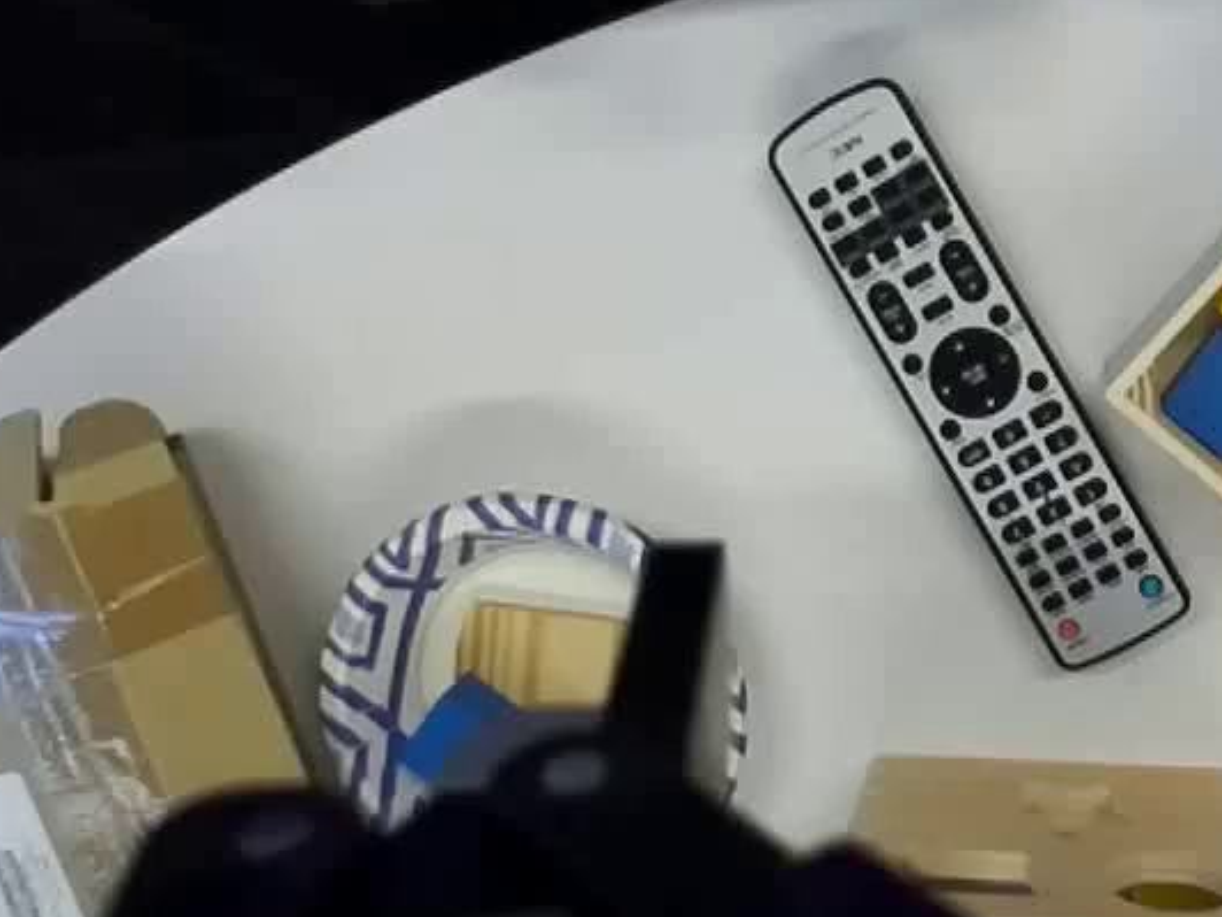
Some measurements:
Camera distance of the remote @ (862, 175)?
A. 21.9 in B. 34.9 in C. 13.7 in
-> A
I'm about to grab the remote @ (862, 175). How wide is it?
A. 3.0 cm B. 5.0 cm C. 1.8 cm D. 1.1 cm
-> B
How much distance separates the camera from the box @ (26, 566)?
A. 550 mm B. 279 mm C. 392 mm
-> A
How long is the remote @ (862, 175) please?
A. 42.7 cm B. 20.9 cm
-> B
